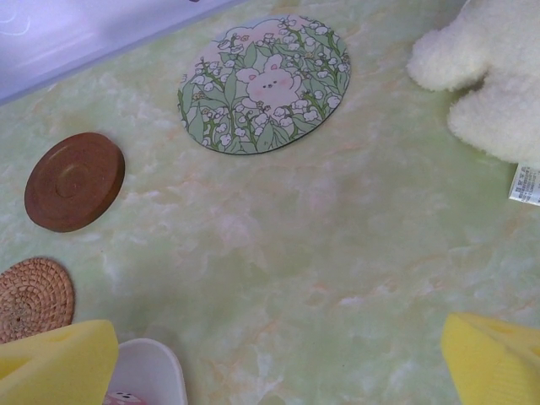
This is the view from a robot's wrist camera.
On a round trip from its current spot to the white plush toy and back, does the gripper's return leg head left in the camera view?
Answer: yes
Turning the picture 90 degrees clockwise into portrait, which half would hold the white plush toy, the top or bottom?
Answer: bottom
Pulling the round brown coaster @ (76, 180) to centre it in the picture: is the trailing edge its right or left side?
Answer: left
